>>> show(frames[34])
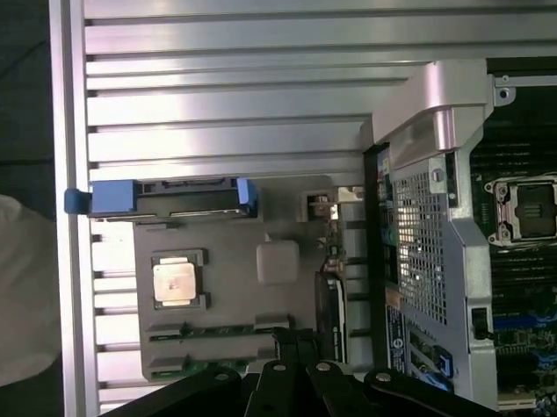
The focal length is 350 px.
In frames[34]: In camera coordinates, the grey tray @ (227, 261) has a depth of 37.0 centimeters.
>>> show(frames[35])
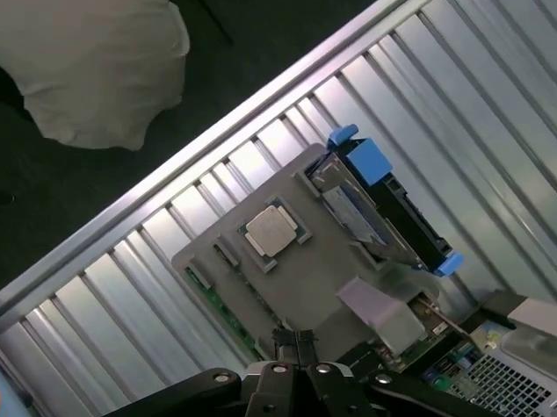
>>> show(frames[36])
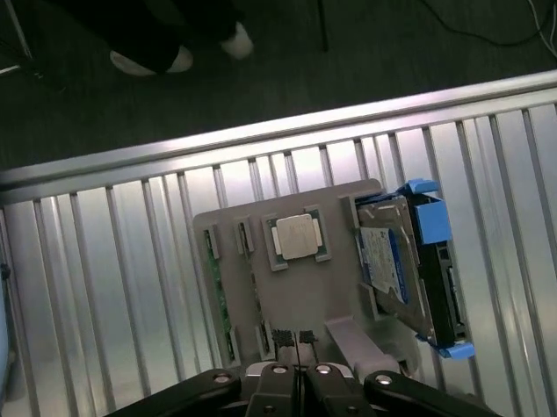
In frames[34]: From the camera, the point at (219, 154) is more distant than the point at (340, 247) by 8.1 centimeters.
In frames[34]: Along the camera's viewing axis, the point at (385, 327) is 36.7 centimeters out.
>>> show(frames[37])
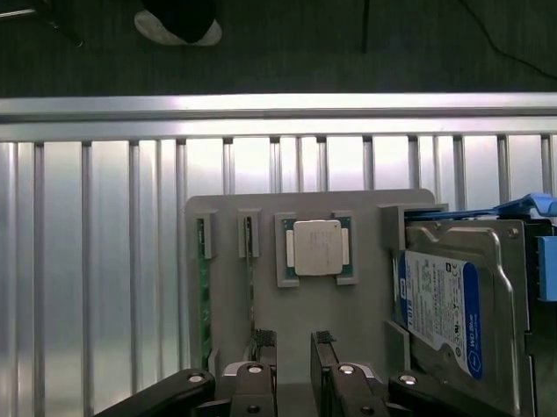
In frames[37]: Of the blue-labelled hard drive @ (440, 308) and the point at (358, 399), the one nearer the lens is the point at (358, 399).
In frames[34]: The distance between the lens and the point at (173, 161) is 38.1 centimeters.
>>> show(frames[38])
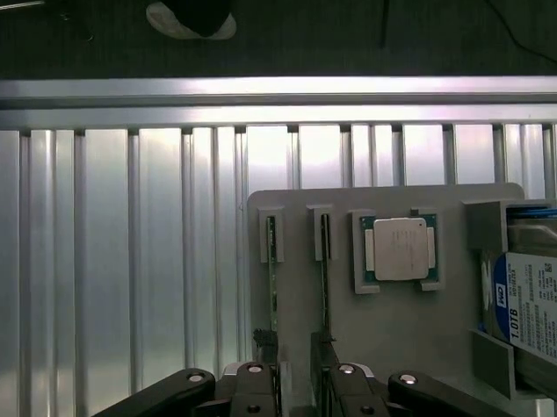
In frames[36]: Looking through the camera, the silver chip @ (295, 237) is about 36.0 centimeters away.
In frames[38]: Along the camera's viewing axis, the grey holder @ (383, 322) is 24.9 centimeters out.
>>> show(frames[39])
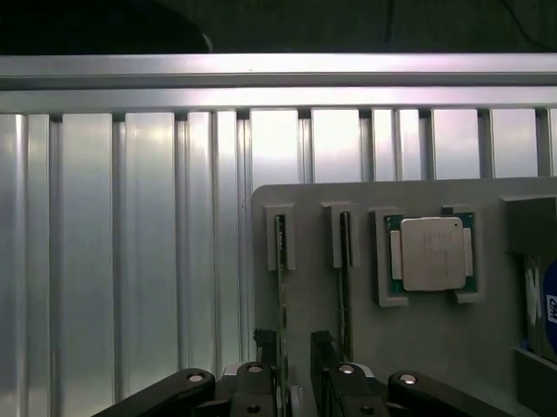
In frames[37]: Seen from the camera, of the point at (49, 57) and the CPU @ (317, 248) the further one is the point at (49, 57).
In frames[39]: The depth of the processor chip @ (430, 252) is 20.2 centimeters.
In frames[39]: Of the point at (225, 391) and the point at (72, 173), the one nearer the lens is the point at (225, 391).
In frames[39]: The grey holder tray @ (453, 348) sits 21.3 centimeters from the camera.
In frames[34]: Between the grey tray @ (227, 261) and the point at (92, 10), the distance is 31.8 centimeters.
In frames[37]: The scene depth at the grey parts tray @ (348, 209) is 28.8 centimeters.
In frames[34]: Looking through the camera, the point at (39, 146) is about 123.1 centimeters away.
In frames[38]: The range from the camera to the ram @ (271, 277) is 23.3 centimeters.
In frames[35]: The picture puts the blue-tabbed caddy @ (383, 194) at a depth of 23.0 centimeters.
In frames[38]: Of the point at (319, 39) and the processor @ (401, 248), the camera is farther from the point at (319, 39).
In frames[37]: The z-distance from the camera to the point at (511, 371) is 14.8 centimeters.
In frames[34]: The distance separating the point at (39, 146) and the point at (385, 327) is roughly 134.8 centimeters.
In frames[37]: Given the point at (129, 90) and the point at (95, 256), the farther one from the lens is the point at (129, 90).
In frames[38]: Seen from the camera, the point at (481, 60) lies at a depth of 117.6 centimeters.
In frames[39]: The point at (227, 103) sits 22.3 centimeters from the camera.
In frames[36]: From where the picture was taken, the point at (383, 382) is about 9.9 centimeters away.
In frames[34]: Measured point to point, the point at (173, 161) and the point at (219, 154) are 5.1 centimeters apart.
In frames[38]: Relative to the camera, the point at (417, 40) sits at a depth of 116.9 centimeters.
